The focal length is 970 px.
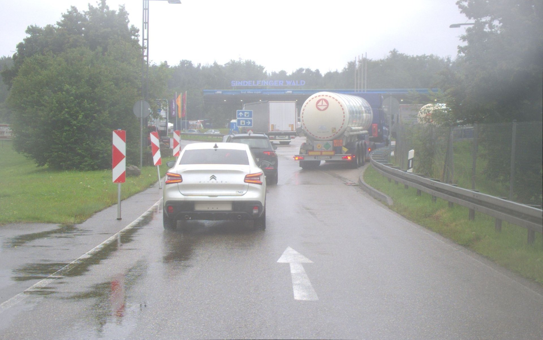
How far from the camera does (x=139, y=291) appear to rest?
18.7 m

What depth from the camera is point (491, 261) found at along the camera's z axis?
527 inches

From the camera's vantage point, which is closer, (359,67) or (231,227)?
(231,227)

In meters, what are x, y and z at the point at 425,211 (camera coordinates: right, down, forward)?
(3.29, 0.94, 20.47)

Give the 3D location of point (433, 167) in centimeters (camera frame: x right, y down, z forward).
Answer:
(412, 2, 2433)

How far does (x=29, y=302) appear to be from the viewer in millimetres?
8401

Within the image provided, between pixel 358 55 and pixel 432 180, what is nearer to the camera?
pixel 432 180

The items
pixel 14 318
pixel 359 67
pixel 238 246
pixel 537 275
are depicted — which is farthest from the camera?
pixel 359 67

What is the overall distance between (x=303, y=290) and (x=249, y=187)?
546 centimetres

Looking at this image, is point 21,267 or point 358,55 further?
point 358,55

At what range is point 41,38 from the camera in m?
70.8

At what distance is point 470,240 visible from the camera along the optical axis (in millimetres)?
15444

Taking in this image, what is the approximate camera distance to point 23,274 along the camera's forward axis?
844cm

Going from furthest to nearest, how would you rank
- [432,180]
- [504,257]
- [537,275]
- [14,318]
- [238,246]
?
1. [432,180]
2. [238,246]
3. [504,257]
4. [537,275]
5. [14,318]

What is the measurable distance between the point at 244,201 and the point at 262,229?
55 cm

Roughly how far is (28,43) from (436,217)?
55770 mm

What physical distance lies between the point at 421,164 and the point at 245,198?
860cm

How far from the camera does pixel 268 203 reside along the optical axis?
1581 cm

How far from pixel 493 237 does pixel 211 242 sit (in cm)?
439

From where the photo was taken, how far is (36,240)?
27.6ft

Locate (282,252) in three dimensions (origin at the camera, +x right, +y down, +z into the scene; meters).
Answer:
(0.20, 1.33, 15.19)

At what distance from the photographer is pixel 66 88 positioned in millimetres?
40908

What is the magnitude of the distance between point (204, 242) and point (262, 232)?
3.32 ft
